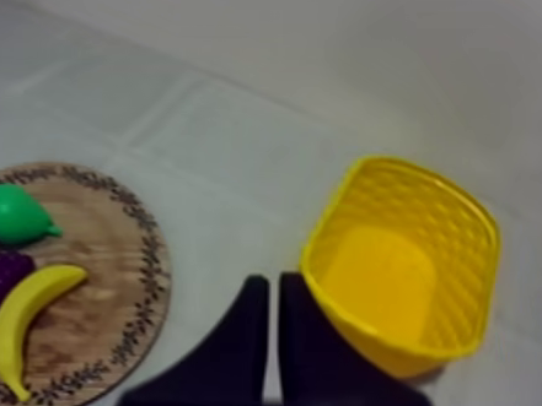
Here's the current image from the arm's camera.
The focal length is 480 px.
| closer: the board @ [117, 276] or the basket @ [403, 265] | The board. |
| closer: the spot at pixel [325, 131] or the spot at pixel [341, 4] | The spot at pixel [341, 4]. |
| closer: the spot at pixel [337, 68] or the spot at pixel [27, 199] | The spot at pixel [27, 199]. |
| closer: the spot at pixel [482, 93] or the spot at pixel [92, 294] | The spot at pixel [92, 294]. |
| the spot at pixel [404, 231] observed depth | 56 cm. |
